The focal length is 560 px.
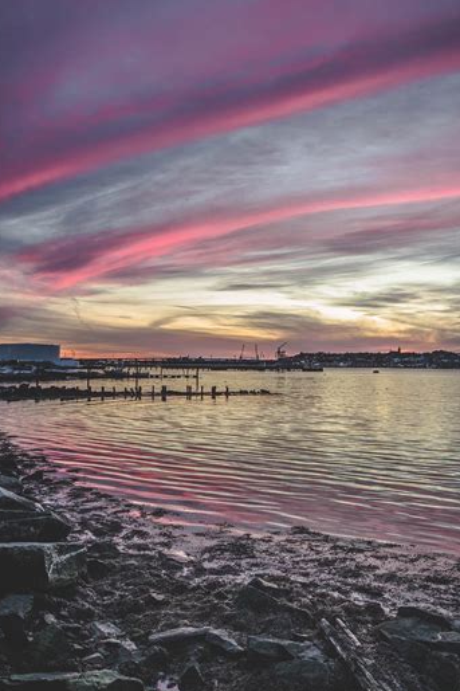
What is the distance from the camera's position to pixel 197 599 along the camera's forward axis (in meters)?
9.05

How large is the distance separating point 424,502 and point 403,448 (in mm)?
12272

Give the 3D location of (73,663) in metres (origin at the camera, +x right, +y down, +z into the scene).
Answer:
(-1.71, 3.47, 6.44)

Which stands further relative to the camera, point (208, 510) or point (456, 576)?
point (208, 510)

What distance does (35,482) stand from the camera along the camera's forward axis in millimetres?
20268

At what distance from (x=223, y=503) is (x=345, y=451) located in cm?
1259

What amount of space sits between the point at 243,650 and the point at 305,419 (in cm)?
3988

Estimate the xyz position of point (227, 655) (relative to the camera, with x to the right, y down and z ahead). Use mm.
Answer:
(-25, 3685, 6961)

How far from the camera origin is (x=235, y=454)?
87.8 feet

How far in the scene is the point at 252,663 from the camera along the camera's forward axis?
263 inches

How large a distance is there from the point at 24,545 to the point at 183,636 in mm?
2837

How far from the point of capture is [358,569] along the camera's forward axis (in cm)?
1095

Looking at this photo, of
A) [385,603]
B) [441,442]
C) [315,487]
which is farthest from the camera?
[441,442]

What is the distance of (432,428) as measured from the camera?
39.4 metres

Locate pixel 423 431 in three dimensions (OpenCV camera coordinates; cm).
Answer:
(1284, 577, 3744)

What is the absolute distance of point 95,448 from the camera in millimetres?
29349

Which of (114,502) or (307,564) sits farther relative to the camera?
(114,502)

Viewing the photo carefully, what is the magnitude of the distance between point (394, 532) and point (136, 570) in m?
6.63

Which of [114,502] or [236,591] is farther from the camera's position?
[114,502]

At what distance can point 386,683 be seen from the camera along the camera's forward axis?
5.95 metres

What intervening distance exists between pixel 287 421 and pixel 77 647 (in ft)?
123

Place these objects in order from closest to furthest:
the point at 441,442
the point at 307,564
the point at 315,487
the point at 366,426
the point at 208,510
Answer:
the point at 307,564 → the point at 208,510 → the point at 315,487 → the point at 441,442 → the point at 366,426

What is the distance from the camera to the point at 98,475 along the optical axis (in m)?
22.0
